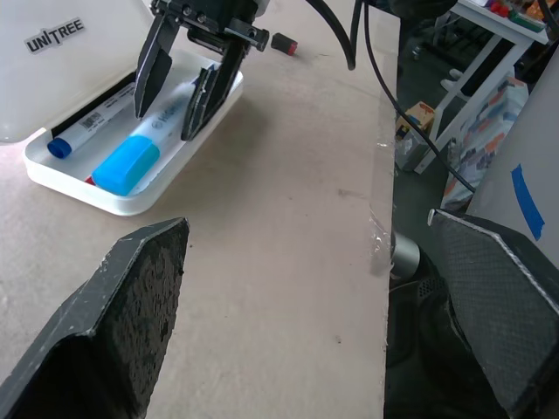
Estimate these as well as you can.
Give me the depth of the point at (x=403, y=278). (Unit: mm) Roughly 405 millimetres from the viewpoint.
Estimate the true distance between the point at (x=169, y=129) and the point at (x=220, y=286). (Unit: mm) ~131 millimetres
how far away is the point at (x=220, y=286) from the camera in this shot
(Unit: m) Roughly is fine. Roughly 0.20 metres.
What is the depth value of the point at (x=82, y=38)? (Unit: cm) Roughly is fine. Approximately 25 centimetres.
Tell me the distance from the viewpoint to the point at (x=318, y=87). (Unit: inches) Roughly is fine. The camera is 16 inches from the point at (x=318, y=87).
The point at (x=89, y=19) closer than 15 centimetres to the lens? no
